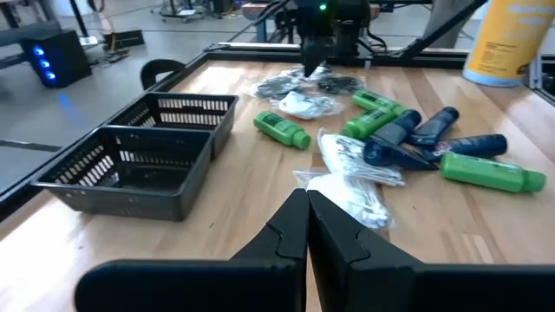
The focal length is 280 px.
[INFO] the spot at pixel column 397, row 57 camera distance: 27.5 inches.
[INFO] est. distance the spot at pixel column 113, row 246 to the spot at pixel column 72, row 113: 123.6 inches.
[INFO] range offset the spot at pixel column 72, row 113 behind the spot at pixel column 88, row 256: 97.3 inches.
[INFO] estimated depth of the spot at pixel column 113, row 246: 11.0 inches.
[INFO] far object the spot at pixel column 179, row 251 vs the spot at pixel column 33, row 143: The spot at pixel column 33, row 143.
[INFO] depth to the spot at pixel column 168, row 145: 14.4 inches.
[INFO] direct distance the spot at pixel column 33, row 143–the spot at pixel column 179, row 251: 110.8 inches.
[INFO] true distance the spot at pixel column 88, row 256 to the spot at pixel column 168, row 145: 6.0 inches.
